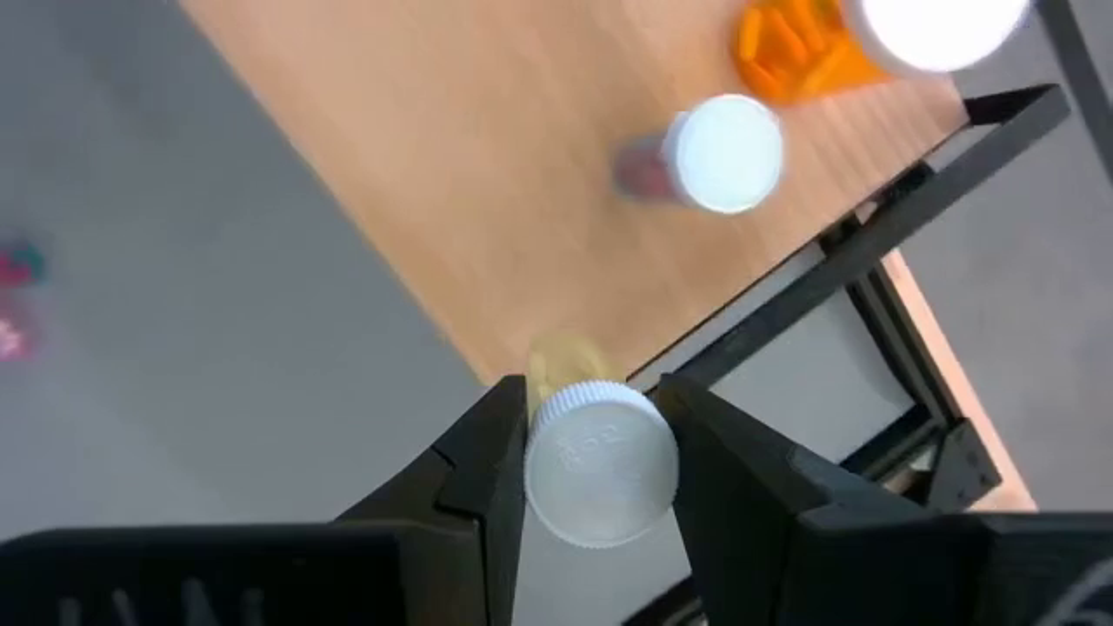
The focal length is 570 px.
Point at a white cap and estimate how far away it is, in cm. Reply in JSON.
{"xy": [600, 452], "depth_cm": 9.2}
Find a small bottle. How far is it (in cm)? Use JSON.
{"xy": [821, 46], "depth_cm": 15.8}
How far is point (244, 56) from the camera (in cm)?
16.4
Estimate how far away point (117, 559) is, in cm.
3.4
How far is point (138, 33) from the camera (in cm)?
28.4
